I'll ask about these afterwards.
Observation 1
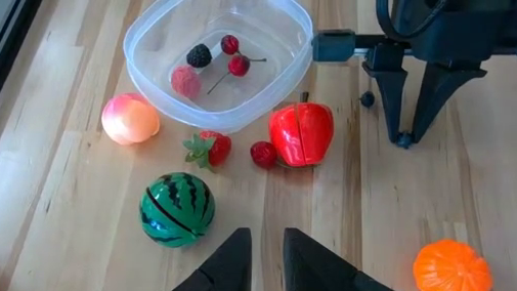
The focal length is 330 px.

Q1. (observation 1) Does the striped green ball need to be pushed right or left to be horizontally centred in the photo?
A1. right

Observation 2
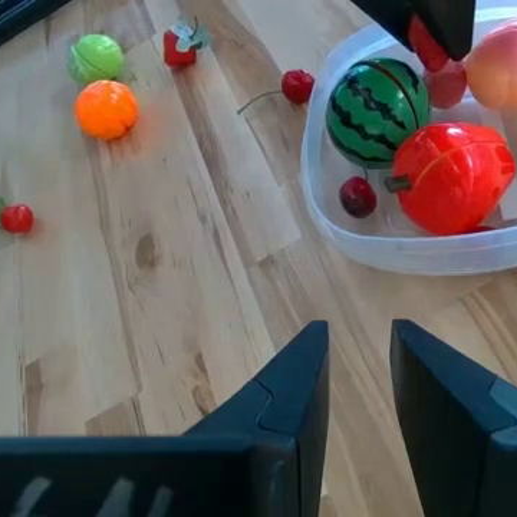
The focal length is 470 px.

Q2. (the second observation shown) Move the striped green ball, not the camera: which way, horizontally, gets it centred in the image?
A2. left

